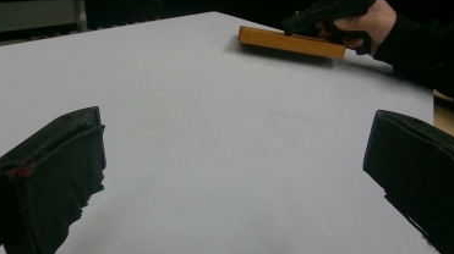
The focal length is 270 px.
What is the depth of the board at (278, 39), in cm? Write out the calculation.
True size: about 16.9 cm
Opposite edges: (239, 33), (344, 51)
Size in the image = sqrt((344 - 239)^2 + (51 - 33)^2) = 107 px
Distance from the camera = focal length * true size / size in the image = 270 * 16.9 / 107 = 42.6 cm
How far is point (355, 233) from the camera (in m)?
0.171
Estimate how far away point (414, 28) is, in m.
0.388
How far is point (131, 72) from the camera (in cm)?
33.7
